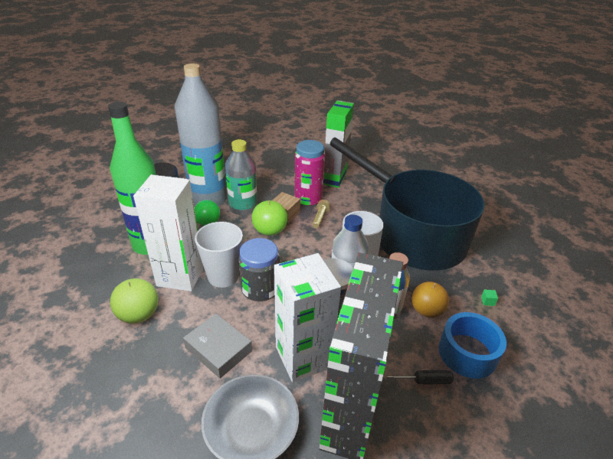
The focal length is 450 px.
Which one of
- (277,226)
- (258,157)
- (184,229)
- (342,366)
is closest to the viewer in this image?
(342,366)

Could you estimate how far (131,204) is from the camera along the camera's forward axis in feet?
2.724

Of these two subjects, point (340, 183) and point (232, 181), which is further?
point (340, 183)

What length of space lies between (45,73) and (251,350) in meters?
1.492

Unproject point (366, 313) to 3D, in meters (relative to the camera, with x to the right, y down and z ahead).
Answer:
(0.068, 0.095, 0.508)

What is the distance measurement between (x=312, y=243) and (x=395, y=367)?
327mm

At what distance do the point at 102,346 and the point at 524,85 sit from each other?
1.695 m

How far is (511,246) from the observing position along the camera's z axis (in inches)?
37.97

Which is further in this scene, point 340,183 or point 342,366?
point 340,183

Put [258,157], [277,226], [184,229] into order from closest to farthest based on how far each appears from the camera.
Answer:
[184,229] < [277,226] < [258,157]

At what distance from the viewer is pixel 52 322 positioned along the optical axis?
76.9cm

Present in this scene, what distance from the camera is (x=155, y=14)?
7.736 feet

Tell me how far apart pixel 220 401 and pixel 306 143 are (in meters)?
0.577

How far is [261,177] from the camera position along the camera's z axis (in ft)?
3.764

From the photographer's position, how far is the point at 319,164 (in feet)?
3.254

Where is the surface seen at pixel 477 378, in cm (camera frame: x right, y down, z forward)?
(26.9, 23.4, 70.8)

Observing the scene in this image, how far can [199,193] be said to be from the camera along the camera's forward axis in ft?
3.323

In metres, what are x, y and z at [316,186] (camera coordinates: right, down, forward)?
(0.022, -0.098, 1.022)

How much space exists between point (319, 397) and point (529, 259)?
546 millimetres

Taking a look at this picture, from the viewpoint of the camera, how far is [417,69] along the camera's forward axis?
1.814 meters

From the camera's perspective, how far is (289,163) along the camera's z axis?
1.208 meters

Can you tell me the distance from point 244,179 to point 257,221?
102 mm

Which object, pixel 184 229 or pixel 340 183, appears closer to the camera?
pixel 184 229
